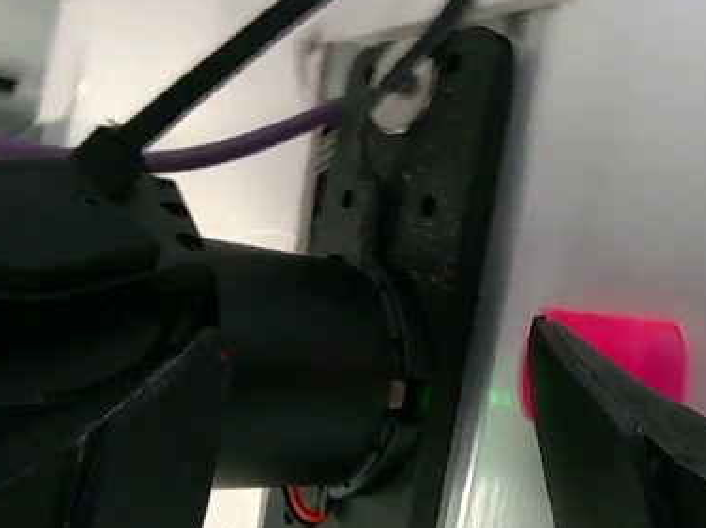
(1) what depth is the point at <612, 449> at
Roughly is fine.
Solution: It's about 9 cm away.
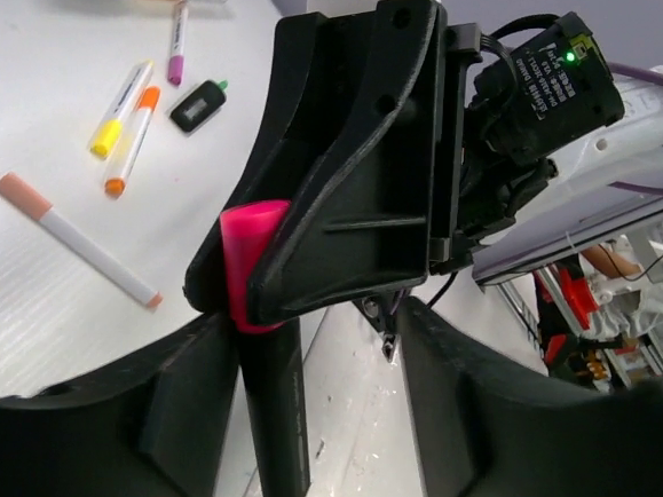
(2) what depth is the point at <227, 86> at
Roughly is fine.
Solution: It's about 50 cm away.
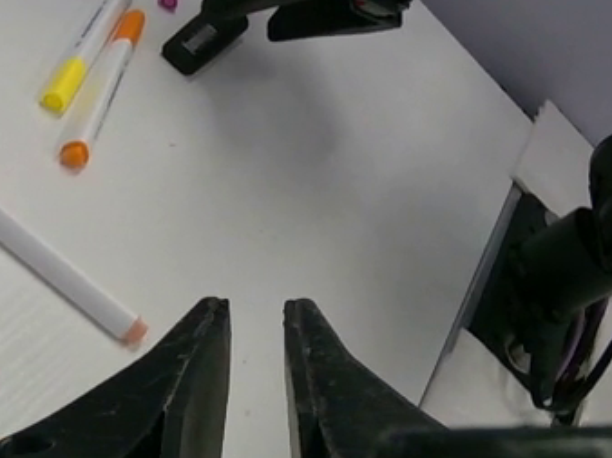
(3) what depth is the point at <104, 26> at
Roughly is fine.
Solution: It's about 38 cm away.
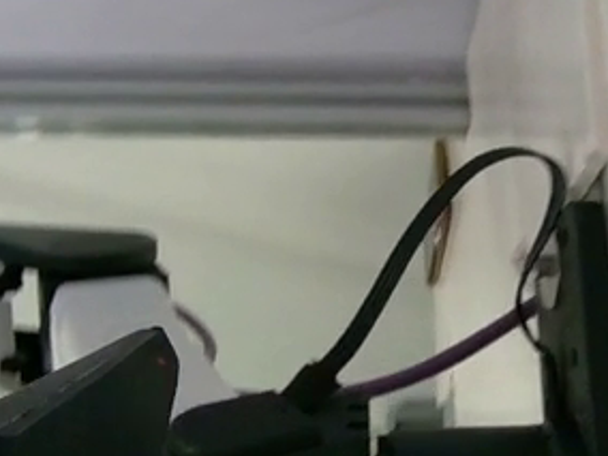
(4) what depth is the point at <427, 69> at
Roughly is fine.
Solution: It's about 56 cm away.
